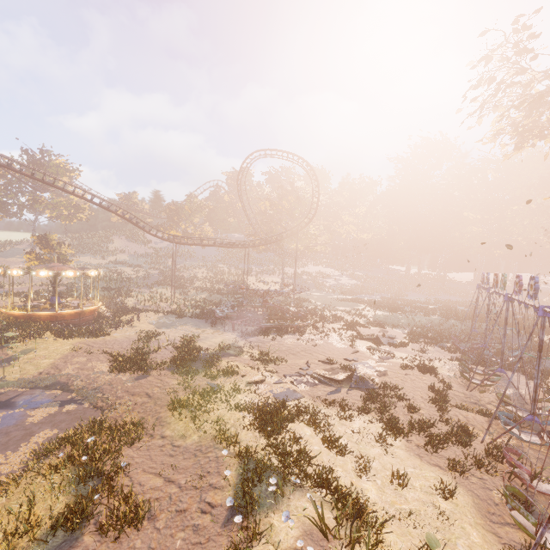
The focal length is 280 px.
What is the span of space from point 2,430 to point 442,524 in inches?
652

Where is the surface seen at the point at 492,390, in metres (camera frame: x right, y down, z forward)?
(14.37, 7.62, 18.14)

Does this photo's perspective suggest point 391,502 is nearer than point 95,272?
Yes

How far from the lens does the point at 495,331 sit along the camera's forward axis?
31719 millimetres

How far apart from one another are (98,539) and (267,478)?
14.9 ft

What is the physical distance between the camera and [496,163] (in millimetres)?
66750

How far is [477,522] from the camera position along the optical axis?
840 centimetres

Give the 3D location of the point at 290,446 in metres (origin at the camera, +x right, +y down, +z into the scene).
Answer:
(0.60, 6.51, 10.45)

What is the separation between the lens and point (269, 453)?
9609mm

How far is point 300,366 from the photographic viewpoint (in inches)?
763

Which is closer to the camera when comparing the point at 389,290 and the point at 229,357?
the point at 229,357

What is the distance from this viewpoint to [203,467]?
9.38 m

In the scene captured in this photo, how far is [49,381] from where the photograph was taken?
15.2m

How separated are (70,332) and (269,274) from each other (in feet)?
146

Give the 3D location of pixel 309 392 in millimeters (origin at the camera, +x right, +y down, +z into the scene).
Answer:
(1984, 6688, 15680)

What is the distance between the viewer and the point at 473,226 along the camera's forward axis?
229 feet

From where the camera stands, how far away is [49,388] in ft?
48.9

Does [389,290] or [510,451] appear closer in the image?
[510,451]

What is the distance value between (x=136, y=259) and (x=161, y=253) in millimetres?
7525

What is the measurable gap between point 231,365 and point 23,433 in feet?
33.4

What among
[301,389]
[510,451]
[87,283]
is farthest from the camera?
[87,283]

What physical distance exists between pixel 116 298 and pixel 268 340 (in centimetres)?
2484

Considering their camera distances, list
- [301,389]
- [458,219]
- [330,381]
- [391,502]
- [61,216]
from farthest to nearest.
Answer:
[458,219]
[61,216]
[330,381]
[301,389]
[391,502]
